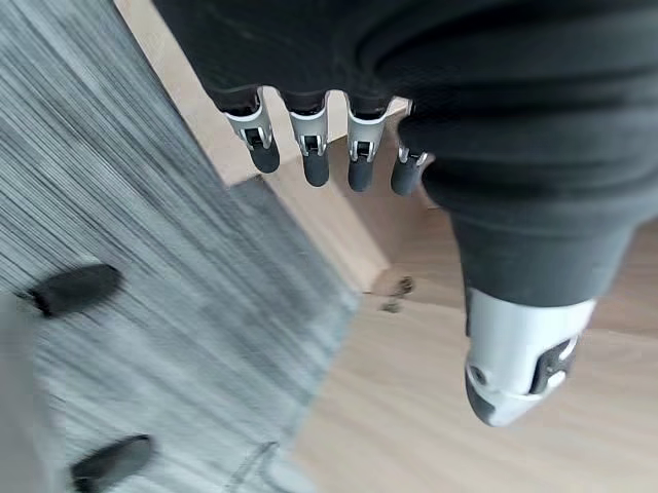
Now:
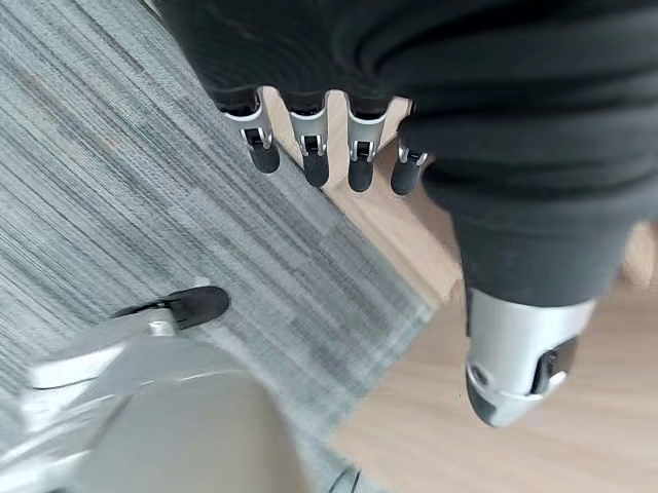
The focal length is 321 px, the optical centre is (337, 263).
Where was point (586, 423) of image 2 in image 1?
[462, 432]
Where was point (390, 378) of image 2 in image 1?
[306, 360]
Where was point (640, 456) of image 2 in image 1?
[498, 470]
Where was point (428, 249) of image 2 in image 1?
[357, 237]
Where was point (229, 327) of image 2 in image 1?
[124, 313]
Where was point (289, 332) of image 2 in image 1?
[199, 318]
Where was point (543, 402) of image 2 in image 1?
[431, 405]
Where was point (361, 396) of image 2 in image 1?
[274, 379]
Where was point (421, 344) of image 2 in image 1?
[339, 330]
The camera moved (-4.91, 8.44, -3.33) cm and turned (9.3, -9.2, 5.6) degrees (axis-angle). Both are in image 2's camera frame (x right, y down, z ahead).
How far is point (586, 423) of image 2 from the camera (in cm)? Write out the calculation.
Match in image 1: (462, 432)
Lens distortion: small
Corrected for the turn = (462, 432) rotated by (-9.3, 9.2, -5.6) degrees = (567, 507)
Disparity in y = 507 - 423 = 84 px
Pixels from centre = 507 - 263 = 244 px
Depth = (focal length × move down - pixels from centre × move ahead) / disparity = (321 × 8.44 - 244 × (-3.33)) / 84 = (2709.24 - (-812.52)) / 84 = 3521.76 / 84 = 41.9 cm
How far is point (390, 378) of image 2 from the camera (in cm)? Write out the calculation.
Match in image 1: (306, 360)
Lens distortion: small
Corrected for the turn = (306, 360) rotated by (-9.3, 9.2, -5.6) degrees = (370, 421)
Disparity in y = 421 - 378 = 43 px
Pixels from centre = 421 - 263 = 158 px
Depth = (focal length × move down - pixels from centre × move ahead) / disparity = (321 × 8.44 - 158 × (-3.33)) / 43 = (2709.24 - (-526.14)) / 43 = 3235.38 / 43 = 75.2 cm
